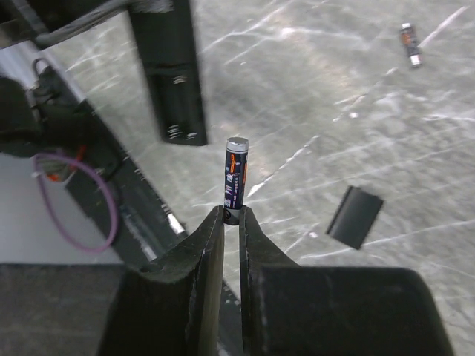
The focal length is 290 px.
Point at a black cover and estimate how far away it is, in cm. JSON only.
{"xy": [355, 216], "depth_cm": 31.8}
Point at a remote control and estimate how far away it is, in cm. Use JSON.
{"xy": [175, 81], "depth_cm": 17.8}
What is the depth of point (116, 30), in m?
0.407
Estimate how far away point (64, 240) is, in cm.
47.6
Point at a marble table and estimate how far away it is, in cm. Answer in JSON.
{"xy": [312, 96], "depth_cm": 32.7}
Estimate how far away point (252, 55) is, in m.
0.346
